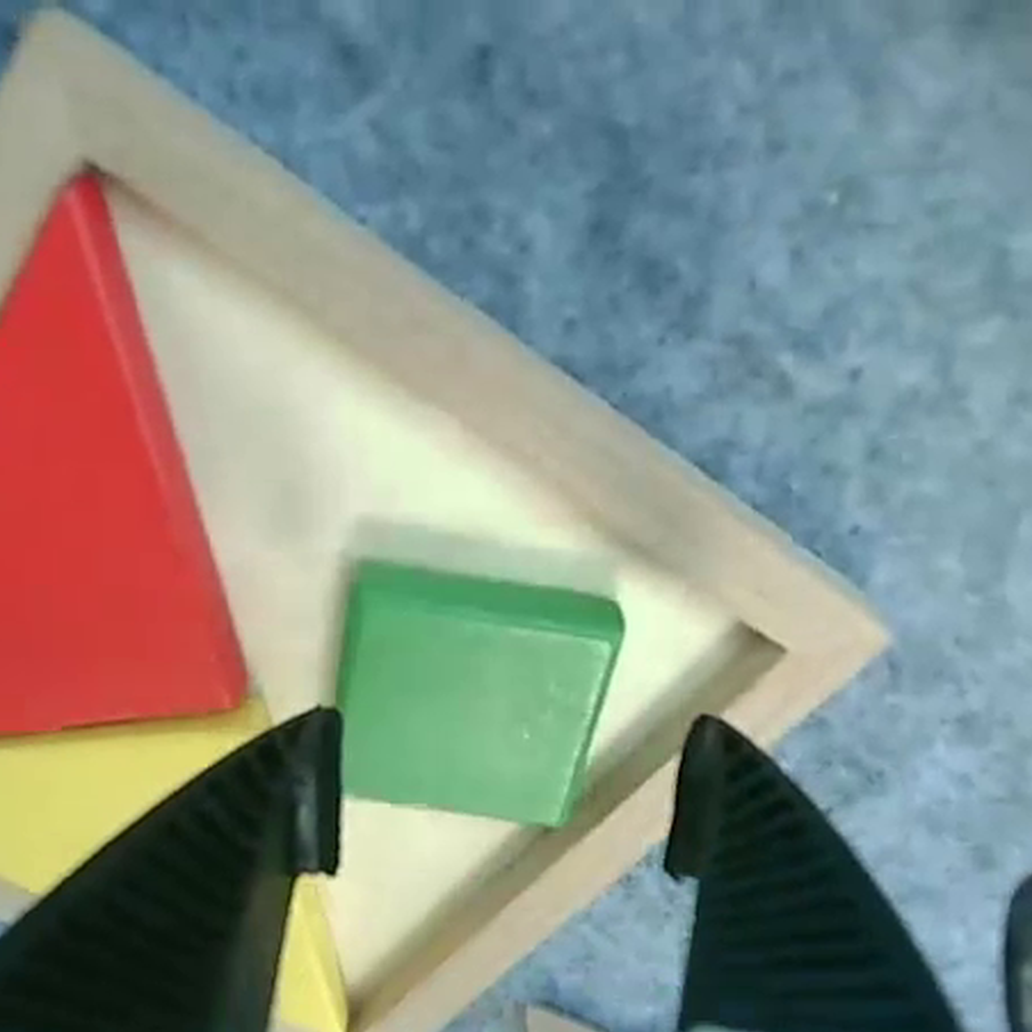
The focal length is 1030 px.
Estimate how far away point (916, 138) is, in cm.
11.2
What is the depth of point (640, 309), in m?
0.121
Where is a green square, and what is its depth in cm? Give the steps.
Location: (476, 690)
Opposite edges: (338, 674), (598, 715)
Size in pixels = √((598 - 338)² + (715 - 674)²) = 263 px
Real size ≈ 3.5 cm
Depth = focal length · real size / size in pixels = 1030 · 3.5 / 263 = 13.7 cm
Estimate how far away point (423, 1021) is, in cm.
17.0
